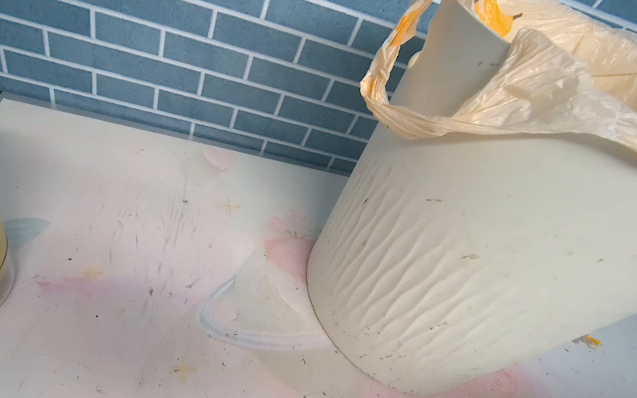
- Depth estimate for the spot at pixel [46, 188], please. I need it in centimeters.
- about 37.4 centimeters
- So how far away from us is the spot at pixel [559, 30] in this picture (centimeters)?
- about 40.8 centimeters
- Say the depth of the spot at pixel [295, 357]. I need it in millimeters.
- about 379 millimeters
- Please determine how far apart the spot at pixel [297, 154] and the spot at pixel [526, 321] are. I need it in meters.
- about 0.435 meters
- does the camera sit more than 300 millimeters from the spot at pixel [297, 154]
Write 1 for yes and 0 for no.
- 1
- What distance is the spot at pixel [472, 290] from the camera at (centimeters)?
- about 28.5 centimeters
